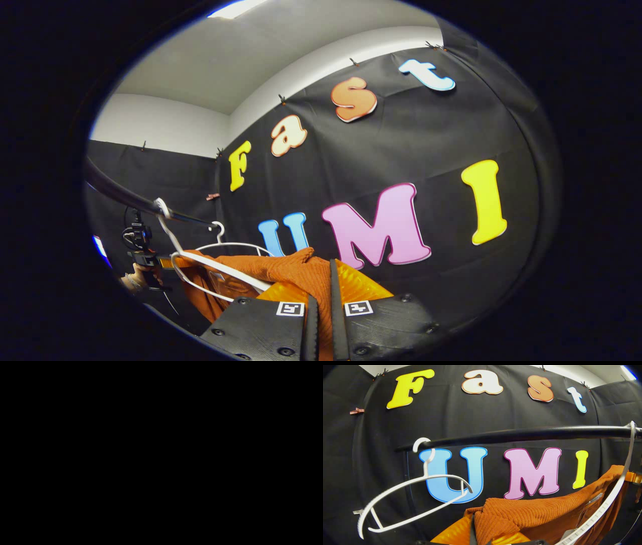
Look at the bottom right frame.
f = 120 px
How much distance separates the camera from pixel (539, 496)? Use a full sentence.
Pixel (539, 496) appears at a camera distance of 0.591 m.
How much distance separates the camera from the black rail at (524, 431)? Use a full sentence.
The black rail at (524, 431) appears at a camera distance of 0.143 m.
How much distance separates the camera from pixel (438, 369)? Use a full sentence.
Pixel (438, 369) appears at a camera distance of 0.557 m.
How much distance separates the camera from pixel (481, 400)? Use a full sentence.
Pixel (481, 400) appears at a camera distance of 0.571 m.
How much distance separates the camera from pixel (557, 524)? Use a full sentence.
Pixel (557, 524) appears at a camera distance of 0.128 m.
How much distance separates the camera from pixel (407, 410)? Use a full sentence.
Pixel (407, 410) appears at a camera distance of 0.530 m.
